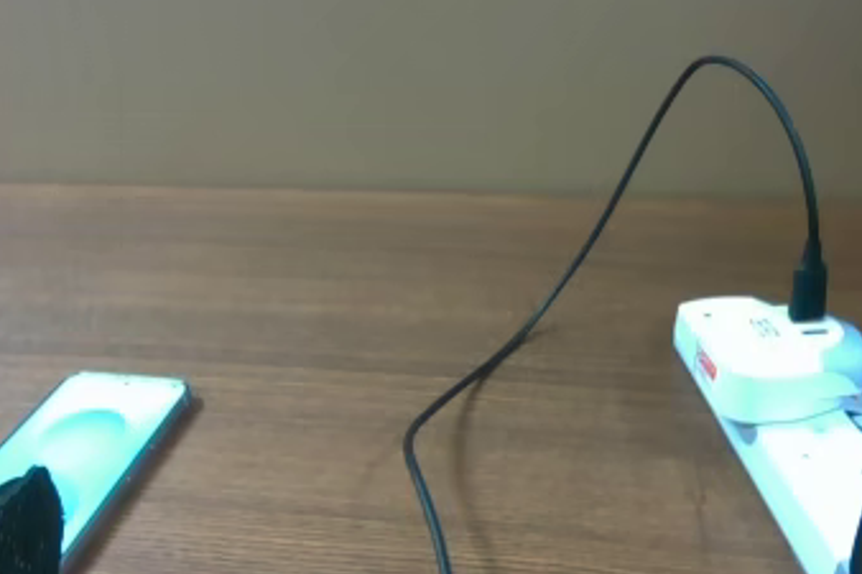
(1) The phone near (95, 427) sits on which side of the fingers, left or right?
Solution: Left, I think.
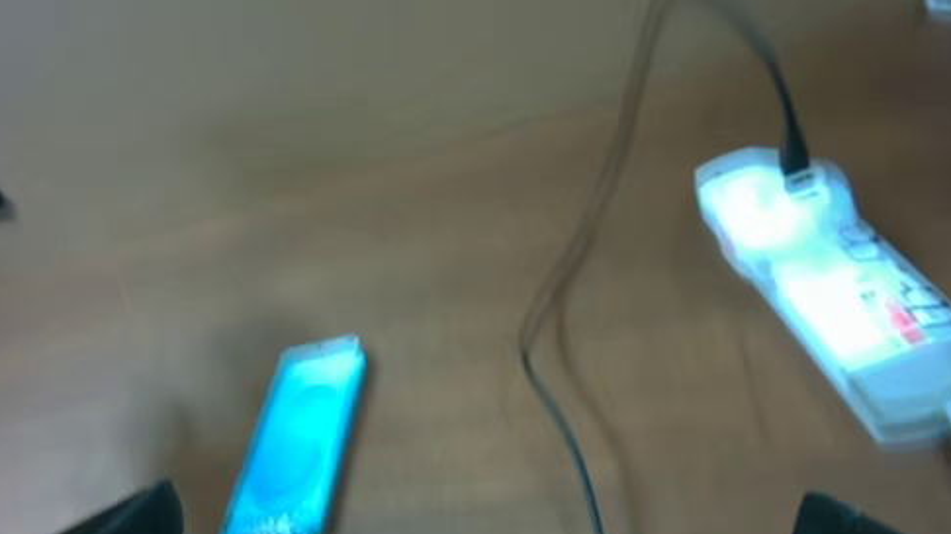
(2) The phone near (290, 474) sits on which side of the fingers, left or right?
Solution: Left, I think.
